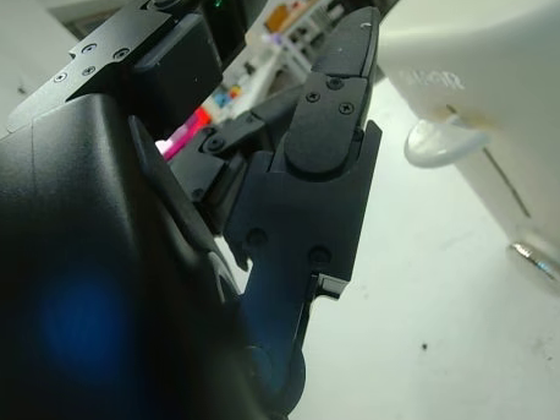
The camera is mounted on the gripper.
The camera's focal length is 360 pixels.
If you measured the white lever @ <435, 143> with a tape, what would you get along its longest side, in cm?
I make the white lever @ <435, 143> about 3.2 centimetres.
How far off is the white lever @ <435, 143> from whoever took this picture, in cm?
It's 14.2 centimetres away.
